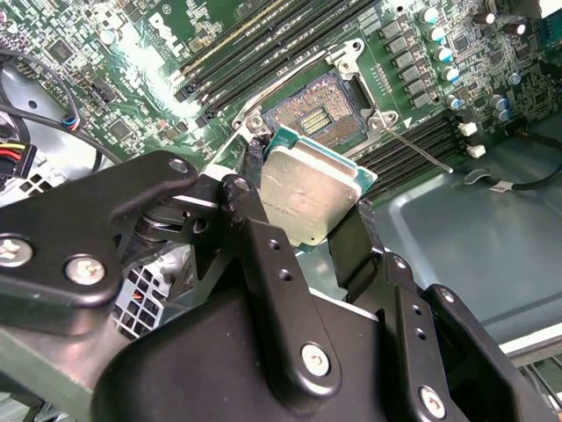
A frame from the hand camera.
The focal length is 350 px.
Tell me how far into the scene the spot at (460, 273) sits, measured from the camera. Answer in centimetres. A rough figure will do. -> approximately 21 centimetres
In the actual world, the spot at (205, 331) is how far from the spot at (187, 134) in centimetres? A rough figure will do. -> approximately 21 centimetres
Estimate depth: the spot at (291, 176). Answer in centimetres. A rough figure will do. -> approximately 14 centimetres
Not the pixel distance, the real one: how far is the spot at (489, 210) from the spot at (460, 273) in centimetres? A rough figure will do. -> approximately 5 centimetres
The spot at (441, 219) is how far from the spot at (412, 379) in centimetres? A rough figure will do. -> approximately 20 centimetres
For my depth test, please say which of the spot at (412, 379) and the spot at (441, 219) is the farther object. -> the spot at (441, 219)
